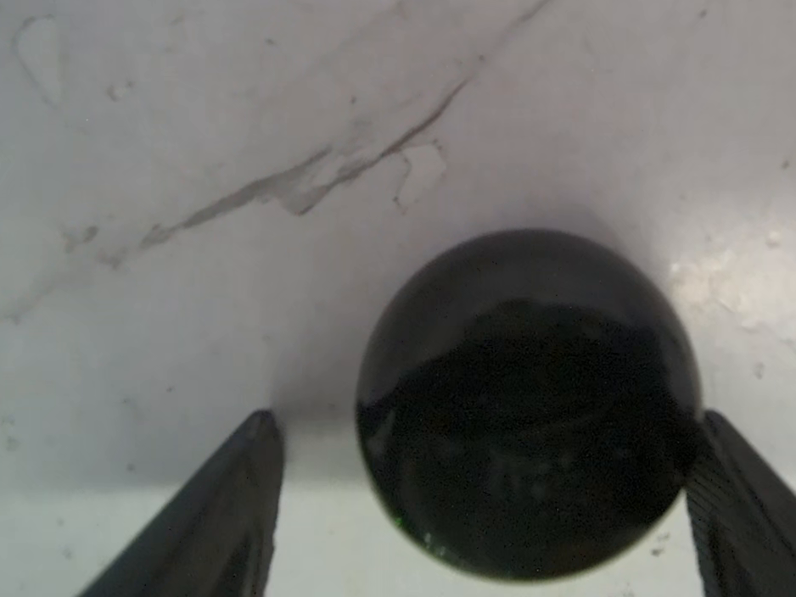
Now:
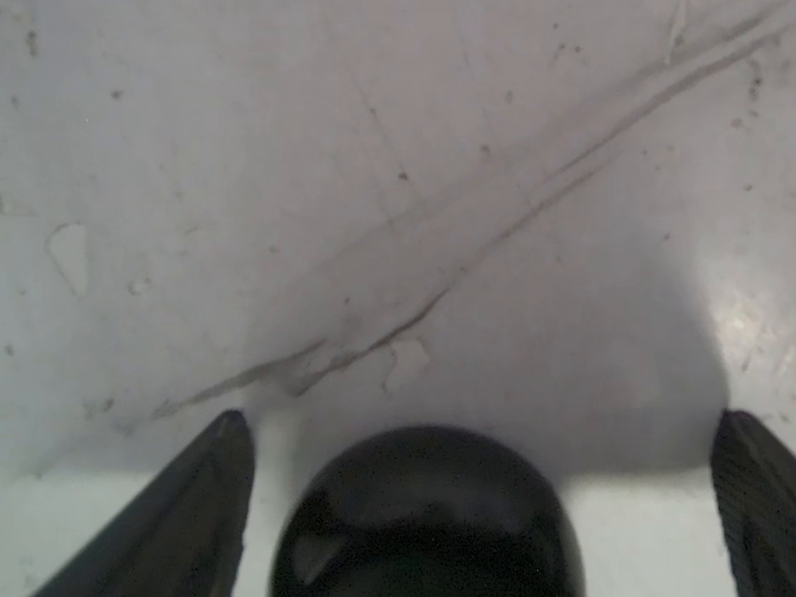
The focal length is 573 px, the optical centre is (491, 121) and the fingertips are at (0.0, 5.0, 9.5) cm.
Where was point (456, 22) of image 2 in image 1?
out of view
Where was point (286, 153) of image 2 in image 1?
out of view
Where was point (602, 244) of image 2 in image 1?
[633, 24]
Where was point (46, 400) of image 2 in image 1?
[21, 231]
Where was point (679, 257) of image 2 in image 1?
[717, 37]
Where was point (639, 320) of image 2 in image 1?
[674, 112]
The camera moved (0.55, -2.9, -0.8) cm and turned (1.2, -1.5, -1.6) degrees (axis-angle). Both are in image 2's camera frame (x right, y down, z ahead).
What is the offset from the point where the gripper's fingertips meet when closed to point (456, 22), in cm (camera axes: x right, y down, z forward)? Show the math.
Match in image 1: out of view, so can't triangulate
Depth: about 8.3 cm
Right of the camera = (x - centre x) * depth / focal length = (456 - 491) * 8.3 / 573 = -0.5 cm
Down from the camera = (y - centre y) * depth / focal length = (22 - 121) * 8.3 / 573 = -1.4 cm
Offset = (right, down, depth) - fingertips = (-0.5, -1.4, 8.3) - (0.0, 5.0, 9.5) = (-0.5, -6.4, -1.2) cm
Between the fingers? no
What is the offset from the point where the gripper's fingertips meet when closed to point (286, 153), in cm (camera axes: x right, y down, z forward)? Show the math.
Match in image 1: out of view, so can't triangulate
Depth: about 8.8 cm
Right of the camera = (x - centre x) * depth / focal length = (286 - 491) * 8.8 / 573 = -3.1 cm
Down from the camera = (y - centre y) * depth / focal length = (153 - 121) * 8.8 / 573 = 0.5 cm
Offset = (right, down, depth) - fingertips = (-3.1, 0.5, 8.8) - (0.0, 5.0, 9.5) = (-3.1, -4.5, -0.7) cm
Between the fingers? no
